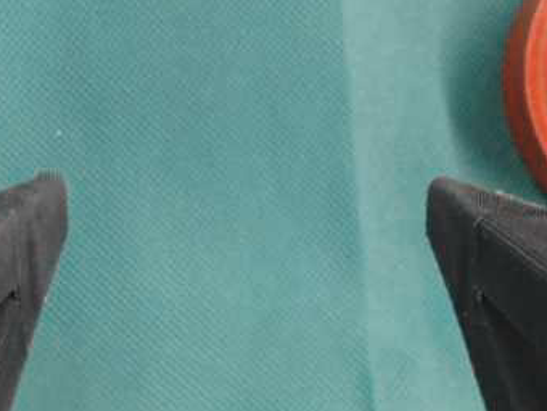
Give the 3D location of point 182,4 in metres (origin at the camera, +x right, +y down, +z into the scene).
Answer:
(-0.021, -0.047, 0.236)

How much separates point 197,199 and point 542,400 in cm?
11.7

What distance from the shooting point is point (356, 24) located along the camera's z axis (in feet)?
0.788

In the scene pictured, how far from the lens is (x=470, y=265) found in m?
0.147

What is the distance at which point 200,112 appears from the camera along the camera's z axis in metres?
0.236

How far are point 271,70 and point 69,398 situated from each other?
0.088 meters

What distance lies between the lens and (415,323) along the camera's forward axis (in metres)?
0.242

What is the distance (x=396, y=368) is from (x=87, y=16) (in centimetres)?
10.8

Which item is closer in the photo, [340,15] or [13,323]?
[13,323]

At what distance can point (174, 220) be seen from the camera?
0.774ft

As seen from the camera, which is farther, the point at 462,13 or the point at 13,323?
the point at 462,13

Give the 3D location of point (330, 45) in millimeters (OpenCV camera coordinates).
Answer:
(13, -37, 240)

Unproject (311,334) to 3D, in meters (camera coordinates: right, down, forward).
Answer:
(0.009, 0.030, 0.239)

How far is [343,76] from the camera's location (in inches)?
9.45

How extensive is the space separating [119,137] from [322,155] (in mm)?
47

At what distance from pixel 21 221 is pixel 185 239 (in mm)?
97

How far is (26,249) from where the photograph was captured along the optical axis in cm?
14.4

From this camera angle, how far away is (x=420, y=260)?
24.2 centimetres

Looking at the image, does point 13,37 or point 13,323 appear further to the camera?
point 13,37

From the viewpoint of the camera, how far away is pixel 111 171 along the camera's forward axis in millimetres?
234
